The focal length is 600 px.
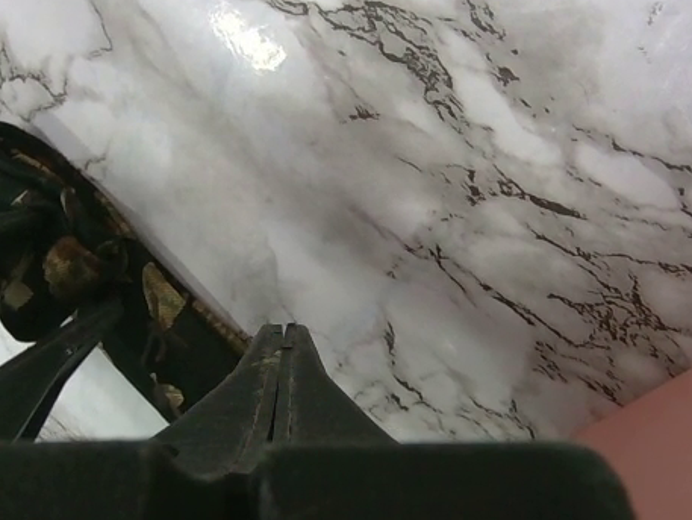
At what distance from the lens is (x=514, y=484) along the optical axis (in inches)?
1.29

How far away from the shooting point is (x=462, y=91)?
0.469 feet

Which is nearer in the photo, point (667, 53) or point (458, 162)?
point (667, 53)

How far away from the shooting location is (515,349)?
16.1 centimetres

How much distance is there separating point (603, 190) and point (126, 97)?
13.8 centimetres

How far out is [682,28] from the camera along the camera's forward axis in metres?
0.123

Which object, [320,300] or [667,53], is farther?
[320,300]

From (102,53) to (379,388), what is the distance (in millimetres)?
133

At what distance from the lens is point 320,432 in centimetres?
8.1

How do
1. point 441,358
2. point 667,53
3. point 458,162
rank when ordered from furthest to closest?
1. point 441,358
2. point 458,162
3. point 667,53

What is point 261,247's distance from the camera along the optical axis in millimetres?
180

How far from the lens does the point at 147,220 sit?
194mm

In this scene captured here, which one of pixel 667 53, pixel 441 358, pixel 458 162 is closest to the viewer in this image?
pixel 667 53

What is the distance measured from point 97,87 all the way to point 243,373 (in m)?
0.123

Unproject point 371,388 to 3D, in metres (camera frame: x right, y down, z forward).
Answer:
(0.008, 0.039, 0.183)

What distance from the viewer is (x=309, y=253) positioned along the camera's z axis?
17.5cm

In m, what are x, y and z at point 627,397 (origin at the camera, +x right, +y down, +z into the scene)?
(0.071, 0.035, 0.153)

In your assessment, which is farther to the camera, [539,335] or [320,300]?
[320,300]

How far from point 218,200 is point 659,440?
0.131 meters

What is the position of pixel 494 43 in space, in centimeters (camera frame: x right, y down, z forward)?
(3.4, -4.9, 13.7)

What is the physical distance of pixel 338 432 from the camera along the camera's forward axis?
8.1cm

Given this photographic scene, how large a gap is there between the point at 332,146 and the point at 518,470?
0.135 meters
